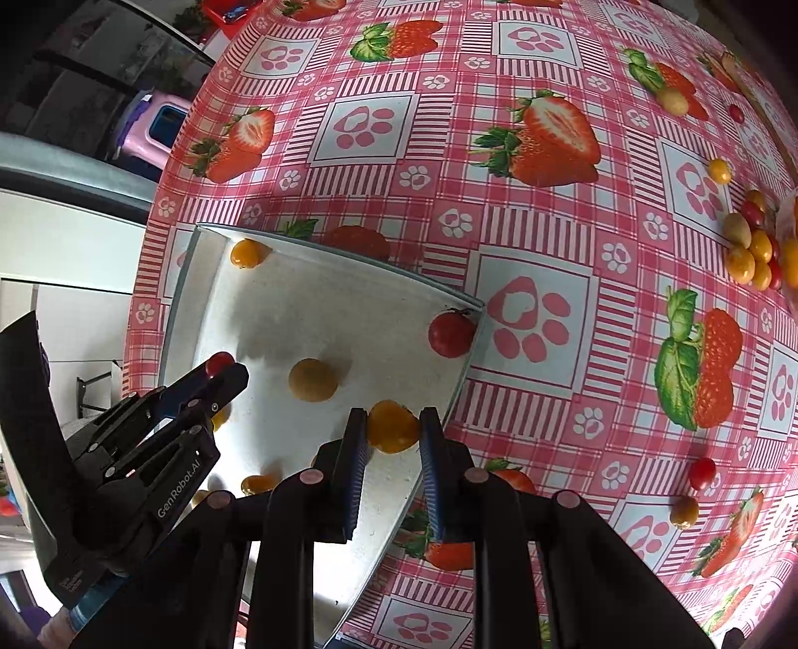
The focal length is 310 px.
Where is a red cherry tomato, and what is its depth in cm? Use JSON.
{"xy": [450, 334], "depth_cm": 14.5}
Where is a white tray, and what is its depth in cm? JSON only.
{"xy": [344, 309], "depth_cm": 17.9}
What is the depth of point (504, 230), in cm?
15.5
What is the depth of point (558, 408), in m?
0.145
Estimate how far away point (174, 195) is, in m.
0.196
